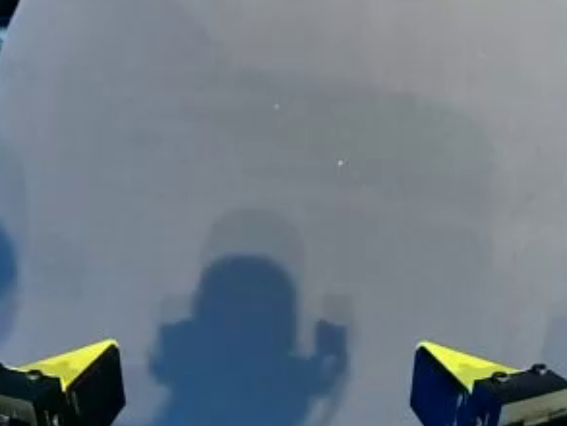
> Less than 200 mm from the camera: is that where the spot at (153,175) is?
Nope
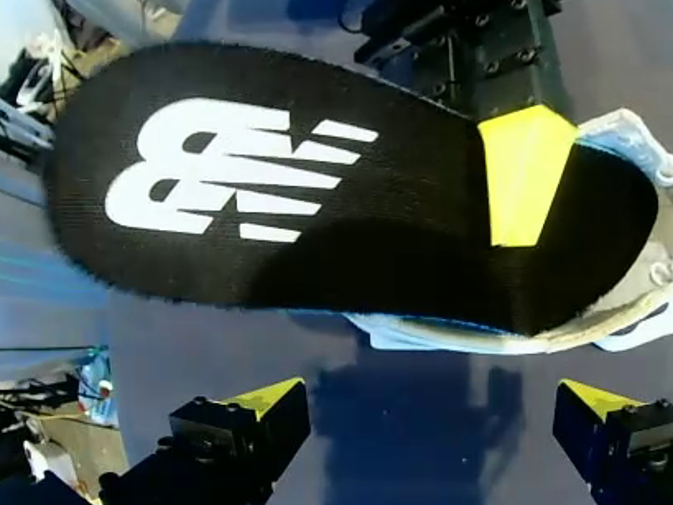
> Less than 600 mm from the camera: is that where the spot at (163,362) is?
Yep
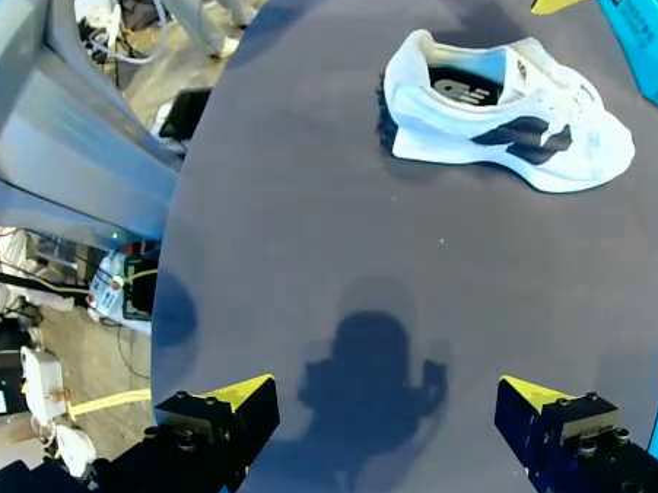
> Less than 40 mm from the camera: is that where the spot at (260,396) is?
Nope
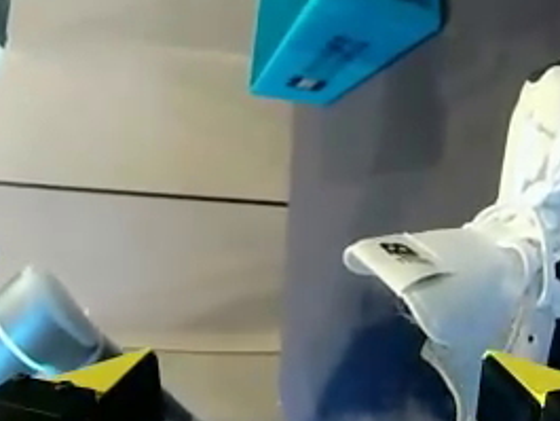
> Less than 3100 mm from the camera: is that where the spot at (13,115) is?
Yep
